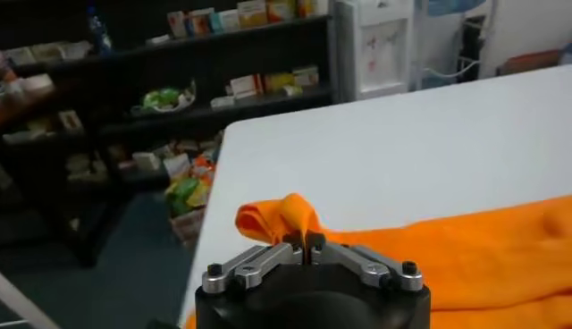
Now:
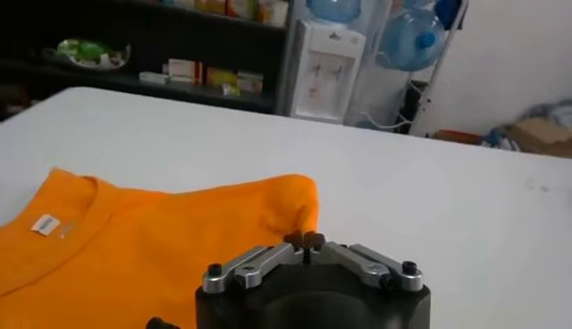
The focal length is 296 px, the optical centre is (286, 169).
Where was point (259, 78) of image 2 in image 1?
[314, 69]
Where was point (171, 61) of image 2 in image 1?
[232, 81]
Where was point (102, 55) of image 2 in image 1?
[179, 97]
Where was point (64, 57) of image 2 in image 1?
[150, 109]
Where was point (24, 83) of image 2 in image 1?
[121, 142]
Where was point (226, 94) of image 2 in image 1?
[291, 94]
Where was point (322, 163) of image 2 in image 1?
[469, 121]
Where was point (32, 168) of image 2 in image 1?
[269, 188]
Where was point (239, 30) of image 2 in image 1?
[284, 32]
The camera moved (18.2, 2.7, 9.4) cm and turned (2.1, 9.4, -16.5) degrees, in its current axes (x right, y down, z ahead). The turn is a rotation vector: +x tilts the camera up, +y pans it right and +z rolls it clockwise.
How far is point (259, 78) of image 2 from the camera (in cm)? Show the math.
Same point in image 1: (314, 69)
Lens distortion: small
Without the rotation = (314, 69) rotated by (-2.1, -9.4, 16.5) degrees = (291, 87)
Shift in x = 291 - 259 = 32 px
Pixels from centre = 291 - 286 = 5 px
Depth = (focal length * move right - pixels from centre * move ahead) / shift = (296 * 18.2 - 5 * 9.4) / 32 = (5387.2 - 47) / 32 = 5340.2 / 32 = 166.9 cm
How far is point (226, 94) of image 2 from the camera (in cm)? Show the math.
Same point in image 1: (291, 94)
Lens distortion: small
Without the rotation = (291, 94) rotated by (-2.1, -9.4, 16.5) degrees = (263, 103)
Shift in x = 263 - 226 = 37 px
Pixels from centre = 263 - 286 = -23 px
Depth = (focal length * move right - pixels from centre * move ahead) / shift = (296 * 18.2 - (-23) * 9.4) / 37 = (5387.2 - (-216.2)) / 37 = 5603.4 / 37 = 151.4 cm
